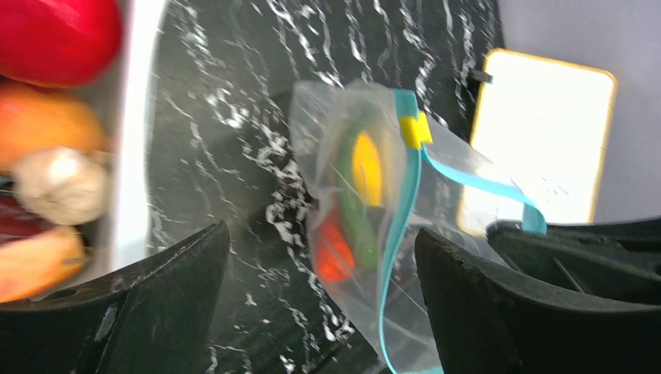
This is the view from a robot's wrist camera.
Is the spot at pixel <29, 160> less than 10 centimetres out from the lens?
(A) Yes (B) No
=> (B)
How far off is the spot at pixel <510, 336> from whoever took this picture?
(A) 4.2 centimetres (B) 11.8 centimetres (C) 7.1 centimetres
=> (C)
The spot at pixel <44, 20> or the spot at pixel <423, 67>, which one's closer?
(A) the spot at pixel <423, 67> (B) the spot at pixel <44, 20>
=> (B)
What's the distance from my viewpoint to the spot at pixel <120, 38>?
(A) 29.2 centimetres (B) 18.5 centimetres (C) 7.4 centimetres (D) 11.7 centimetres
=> (B)
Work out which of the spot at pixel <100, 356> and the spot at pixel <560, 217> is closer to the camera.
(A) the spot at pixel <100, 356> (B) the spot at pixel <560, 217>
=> (A)
